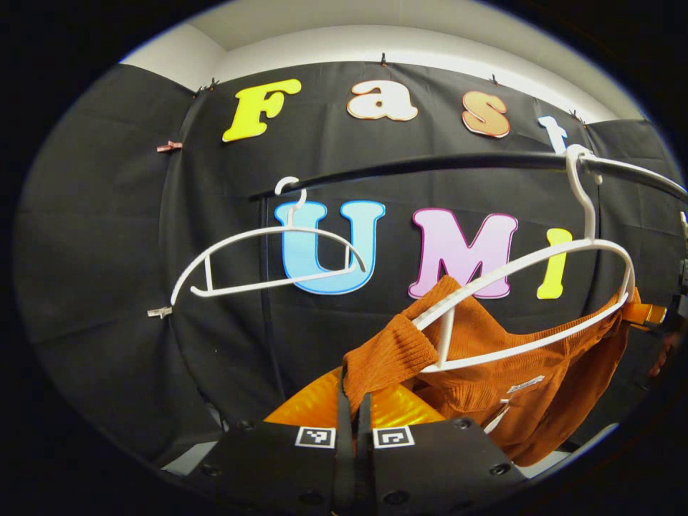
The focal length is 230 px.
Which is the far one, point (256, 372) or the black rail at (454, 163)?
Answer: point (256, 372)
Is point (247, 365) more than 50 centimetres from where the picture was taken? True or false?
Answer: True.
Who's closer to the camera, point (345, 150) or point (398, 345)?
Answer: point (398, 345)
Tell which is farther away: point (460, 273) or point (258, 338).
Answer: point (258, 338)
Q: distance between point (398, 345) and the black rail at (454, 163) in centimetres? Just the number.
Answer: 18.9
What's the depth to point (280, 127) in centimetres? Just the number.
Answer: 66.4
Give the 3D distance separating point (345, 150) and point (247, 365). Measure in centimetres. Just the number.
Answer: 98.2
